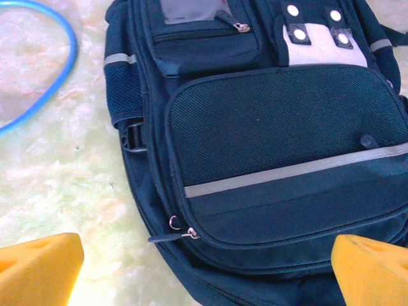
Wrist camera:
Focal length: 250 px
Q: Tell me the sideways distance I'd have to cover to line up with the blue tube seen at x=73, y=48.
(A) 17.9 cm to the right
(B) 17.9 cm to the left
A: B
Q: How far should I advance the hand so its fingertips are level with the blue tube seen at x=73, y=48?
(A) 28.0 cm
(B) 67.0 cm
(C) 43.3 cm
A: A
